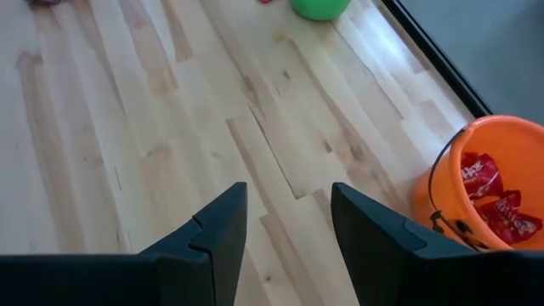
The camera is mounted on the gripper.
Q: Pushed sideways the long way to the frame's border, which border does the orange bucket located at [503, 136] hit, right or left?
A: Left.
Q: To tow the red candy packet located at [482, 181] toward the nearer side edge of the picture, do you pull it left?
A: No.
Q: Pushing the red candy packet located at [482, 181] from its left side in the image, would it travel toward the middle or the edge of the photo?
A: The edge.
